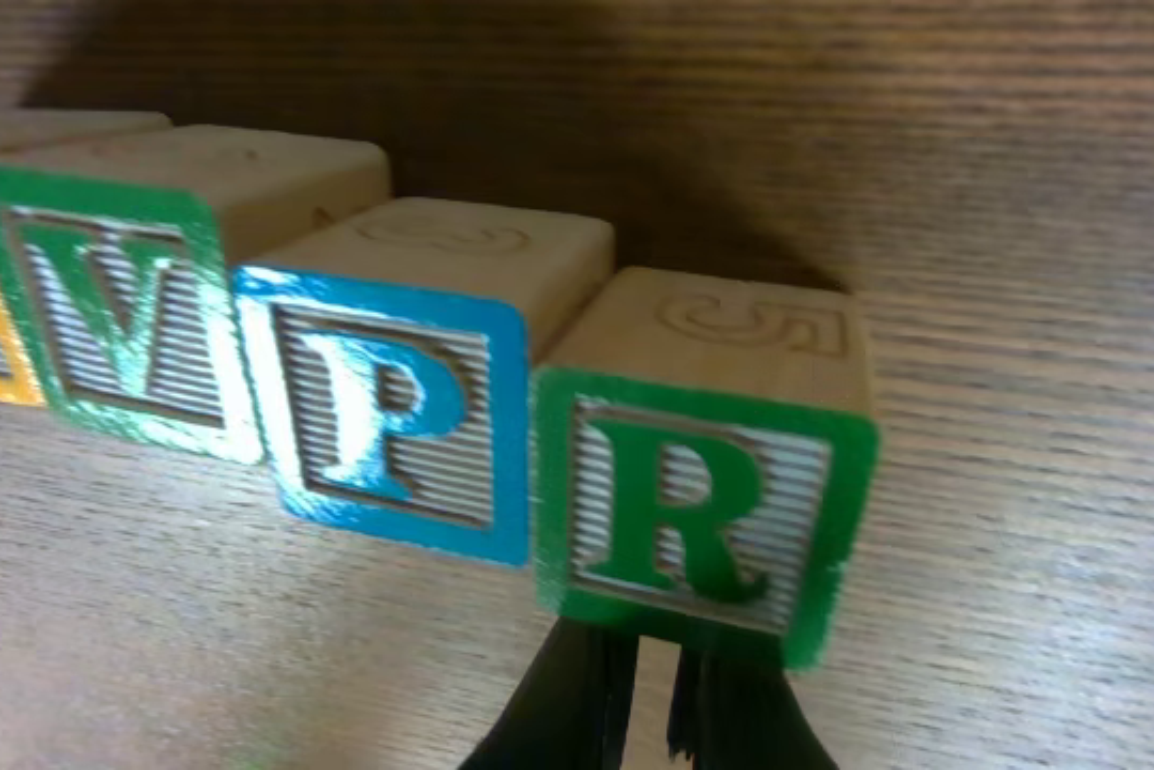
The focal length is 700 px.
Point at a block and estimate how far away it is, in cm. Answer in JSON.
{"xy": [400, 313], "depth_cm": 6.3}
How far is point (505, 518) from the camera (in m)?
0.07
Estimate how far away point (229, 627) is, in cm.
14.6
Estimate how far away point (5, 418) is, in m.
0.13
